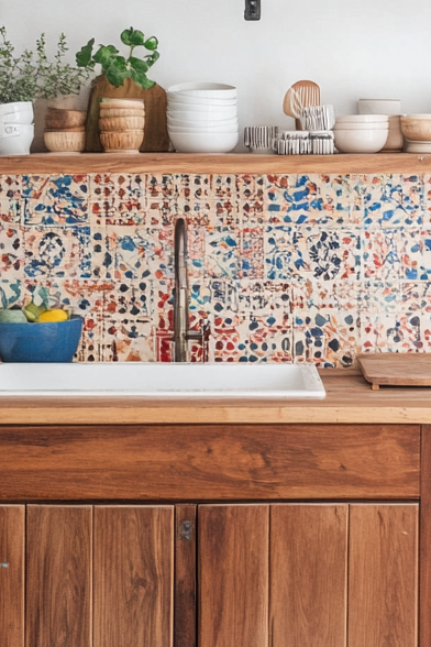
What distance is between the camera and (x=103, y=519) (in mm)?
2941

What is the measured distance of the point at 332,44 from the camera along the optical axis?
341cm

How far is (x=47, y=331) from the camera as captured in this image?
331 centimetres

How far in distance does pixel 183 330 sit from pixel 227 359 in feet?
0.64

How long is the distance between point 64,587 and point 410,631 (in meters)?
0.85

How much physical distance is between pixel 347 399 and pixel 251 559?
17.8 inches

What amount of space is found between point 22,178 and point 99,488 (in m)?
1.00

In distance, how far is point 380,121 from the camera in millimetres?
3192

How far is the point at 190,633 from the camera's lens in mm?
2982

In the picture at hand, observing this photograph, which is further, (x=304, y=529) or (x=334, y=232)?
(x=334, y=232)

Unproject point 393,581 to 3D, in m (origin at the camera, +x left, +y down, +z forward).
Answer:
(-0.43, 0.62, 2.94)

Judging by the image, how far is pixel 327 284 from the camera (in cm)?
347

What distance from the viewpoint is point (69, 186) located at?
11.3 feet

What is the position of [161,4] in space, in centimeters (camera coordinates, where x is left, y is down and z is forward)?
(16, -93, 340)

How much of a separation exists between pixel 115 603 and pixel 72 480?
0.32 metres

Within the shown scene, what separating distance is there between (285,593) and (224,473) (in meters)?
0.32

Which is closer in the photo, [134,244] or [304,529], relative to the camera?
[304,529]

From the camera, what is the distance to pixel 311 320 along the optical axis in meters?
3.48

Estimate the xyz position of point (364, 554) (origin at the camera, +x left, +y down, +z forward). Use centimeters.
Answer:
(-36, 55, 293)

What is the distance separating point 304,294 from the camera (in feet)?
11.4
